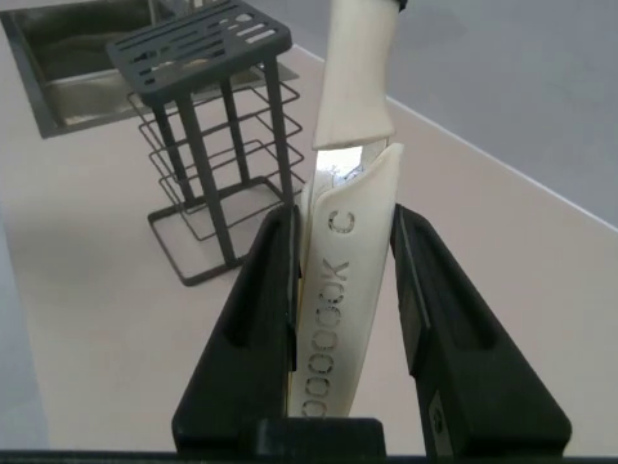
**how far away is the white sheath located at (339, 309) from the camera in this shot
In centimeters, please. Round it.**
Estimated at 12 cm.

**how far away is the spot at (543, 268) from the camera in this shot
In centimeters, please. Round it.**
Estimated at 49 cm.

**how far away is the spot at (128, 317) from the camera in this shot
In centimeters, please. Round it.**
Estimated at 41 cm.

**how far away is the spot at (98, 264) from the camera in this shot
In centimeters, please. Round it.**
Estimated at 46 cm.

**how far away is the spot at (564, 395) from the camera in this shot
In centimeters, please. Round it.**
Estimated at 38 cm.

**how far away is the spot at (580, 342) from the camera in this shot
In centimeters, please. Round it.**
Estimated at 42 cm.

